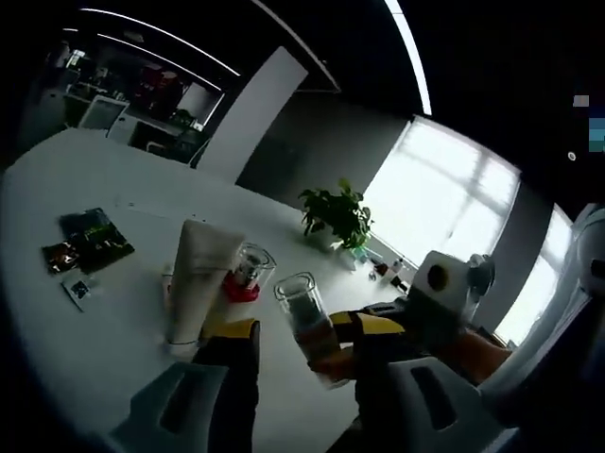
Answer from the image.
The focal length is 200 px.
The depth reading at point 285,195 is 3.18 m.
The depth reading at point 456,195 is 1.86 m.
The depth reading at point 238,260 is 0.18 m.
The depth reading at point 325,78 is 2.85 m.
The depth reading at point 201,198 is 0.66 m.
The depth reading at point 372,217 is 2.44 m.
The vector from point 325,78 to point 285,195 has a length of 2.27 m.
